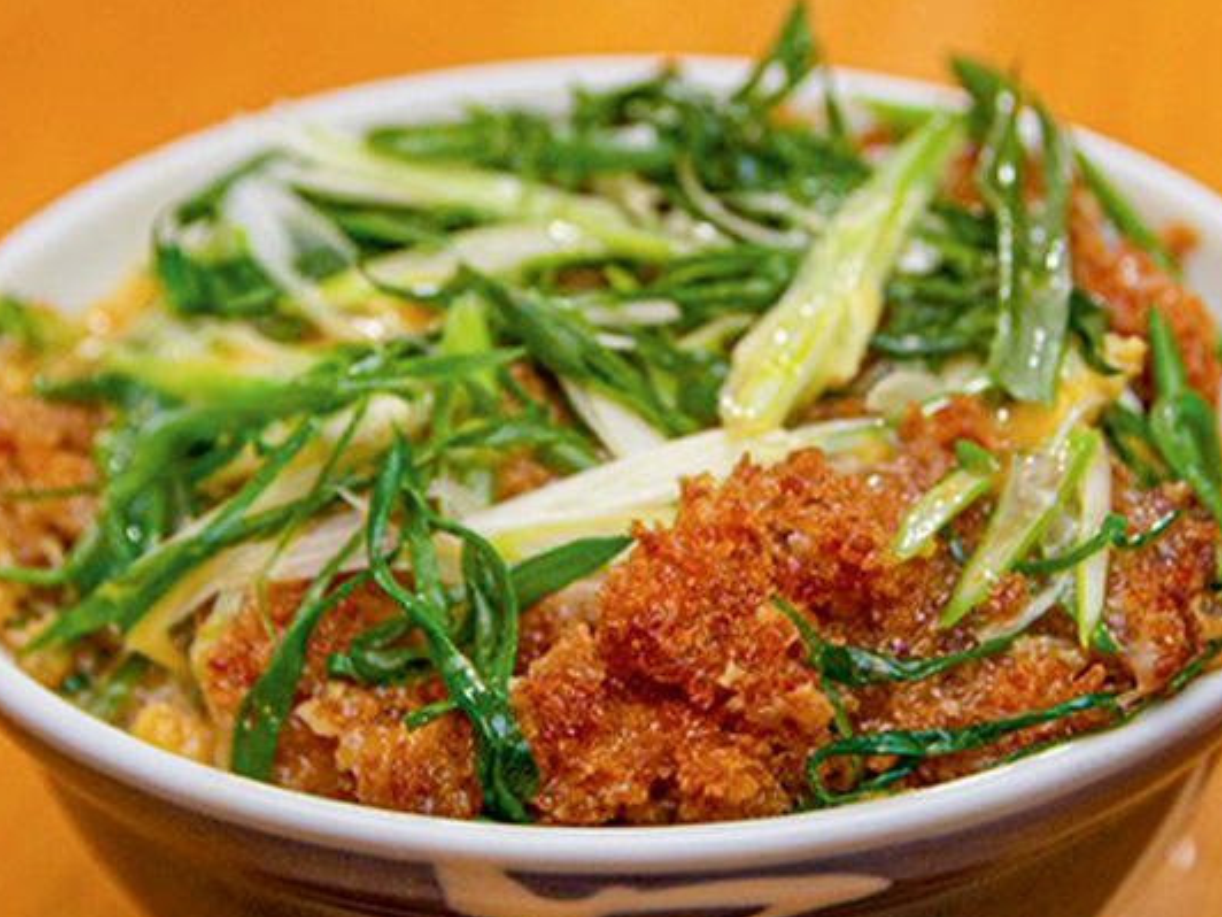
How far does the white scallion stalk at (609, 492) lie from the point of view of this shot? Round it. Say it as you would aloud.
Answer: Thirty-nine centimetres.
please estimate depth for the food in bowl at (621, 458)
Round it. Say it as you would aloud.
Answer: Forty centimetres.
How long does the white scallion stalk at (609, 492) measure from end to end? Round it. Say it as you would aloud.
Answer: Seven centimetres.
